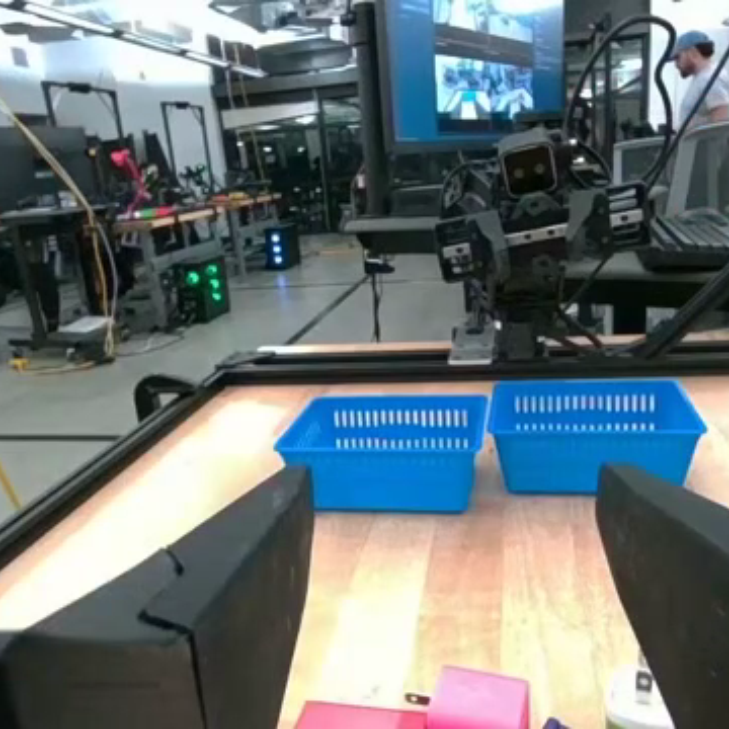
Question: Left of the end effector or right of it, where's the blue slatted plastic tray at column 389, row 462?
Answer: Left

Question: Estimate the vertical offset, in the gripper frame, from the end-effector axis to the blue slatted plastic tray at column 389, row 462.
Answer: Down 16.4 centimeters

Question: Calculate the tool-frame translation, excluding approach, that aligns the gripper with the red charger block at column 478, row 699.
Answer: Right 2.7 centimeters; down 17.5 centimeters

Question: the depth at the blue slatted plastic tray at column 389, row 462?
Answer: About 46.4 centimeters

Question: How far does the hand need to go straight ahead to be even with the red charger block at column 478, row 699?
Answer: About 12.1 centimeters

